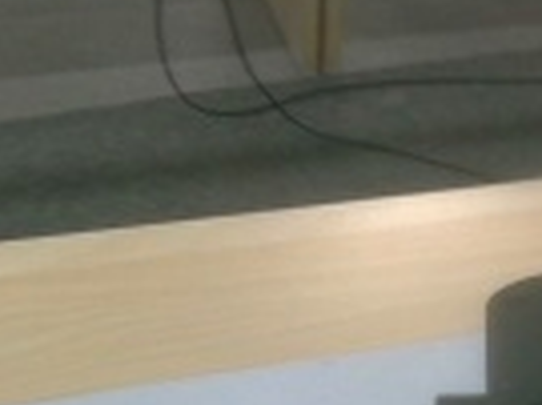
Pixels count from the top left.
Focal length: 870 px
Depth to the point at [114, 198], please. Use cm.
136.0 cm
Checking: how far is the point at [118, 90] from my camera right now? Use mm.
1549 mm
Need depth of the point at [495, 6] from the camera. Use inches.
70.6 in
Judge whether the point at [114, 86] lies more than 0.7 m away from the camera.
yes
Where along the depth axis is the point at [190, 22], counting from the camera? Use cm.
170.5 cm
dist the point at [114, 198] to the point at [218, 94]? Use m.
0.293 m
